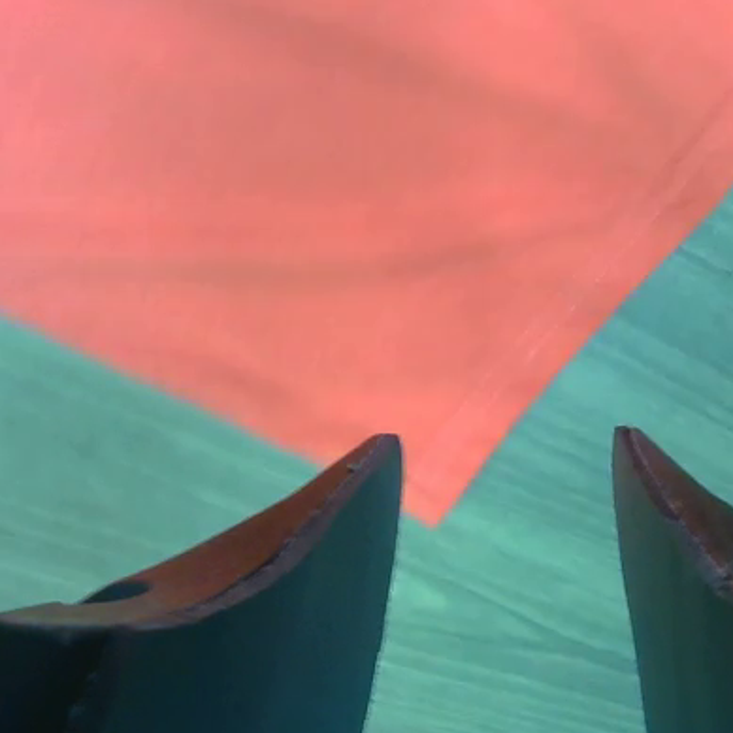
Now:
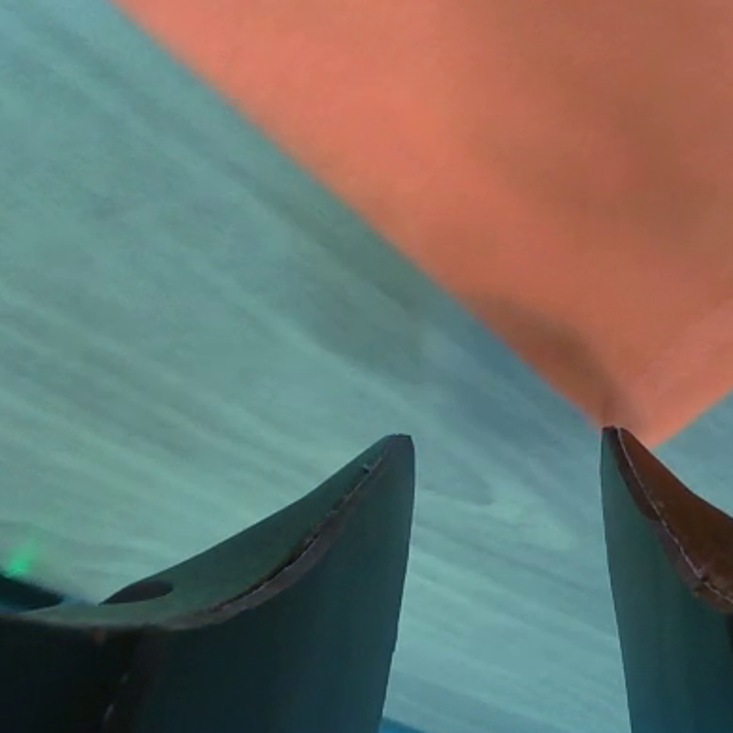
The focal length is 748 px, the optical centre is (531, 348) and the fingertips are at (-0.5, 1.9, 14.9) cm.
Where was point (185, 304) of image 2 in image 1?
[147, 496]
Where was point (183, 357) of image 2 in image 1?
[152, 528]
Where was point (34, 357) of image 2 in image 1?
[62, 548]
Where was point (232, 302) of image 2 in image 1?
[173, 487]
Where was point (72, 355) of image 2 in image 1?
[86, 542]
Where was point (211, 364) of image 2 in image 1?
[171, 529]
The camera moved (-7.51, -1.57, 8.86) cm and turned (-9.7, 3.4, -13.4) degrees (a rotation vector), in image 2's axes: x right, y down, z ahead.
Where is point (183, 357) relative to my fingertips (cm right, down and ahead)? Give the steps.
In image 1: (152, 528)
Lens distortion: small
With the camera's turn undone = (152, 528) rotated by (9.7, -3.4, 13.4) degrees = (84, 304)
Shift in x = 84 - 183 = -99 px
Pixels from centre = 84 - 531 = -447 px
Depth = (focal length · move right - pixels from centre · move ahead) / shift = (748 · (-7.51) - (-447) · 8.86) / (-99) = (-5617.48 - (-3960.42)) / (-99) = -1657.06 / (-99) = 16.7 cm
Right of the camera = (x - centre x) · depth / focal length = (183 - 531) · 16.7 / 748 = -7.8 cm
Down from the camera = (y - centre y) · depth / focal length = (357 - 348) · 16.7 / 748 = 0.2 cm
From the fingertips = (right, down, depth) - fingertips = (-7.8, 0.2, 16.7) - (-0.5, 1.9, 14.9) = (-7.3, -1.7, 1.8) cm
Between the fingers? no
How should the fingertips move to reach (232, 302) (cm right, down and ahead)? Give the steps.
In image 1: (173, 487)
Lens distortion: small
With the camera's turn undone = (173, 487) rotated by (9.7, -3.4, 13.4) degrees = (112, 269)
Shift in x = 112 - 232 = -120 px
Pixels from centre = 112 - 531 = -419 px
Depth = (focal length · move right - pixels from centre · move ahead) / shift = (748 · (-7.51) - (-419) · 8.86) / (-120) = (-5617.48 - (-3712.34)) / (-120) = -1905.14 / (-120) = 15.9 cm
Right of the camera = (x - centre x) · depth / focal length = (232 - 531) · 15.9 / 748 = -6.4 cm
Down from the camera = (y - centre y) · depth / focal length = (302 - 348) · 15.9 / 748 = -1.0 cm
From the fingertips = (right, down, depth) - fingertips = (-6.4, -1.0, 15.9) - (-0.5, 1.9, 14.9) = (-5.9, -2.9, 1.0) cm
Between the fingers? no
